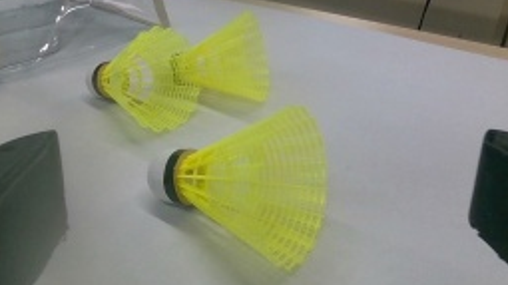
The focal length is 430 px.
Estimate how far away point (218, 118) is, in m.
0.287
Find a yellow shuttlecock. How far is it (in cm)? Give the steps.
Position in the image: (267, 200)
Opposite edges: (226, 138), (275, 264)
Size in the image = √((275 - 226)² + (264 - 138)²) = 135 px
Real size ≈ 5.6 cm
Depth = focal length × real size / size in the image = 430 × 5.6 / 135 = 17.8 cm
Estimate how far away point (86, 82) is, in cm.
30.8
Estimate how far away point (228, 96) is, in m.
0.315
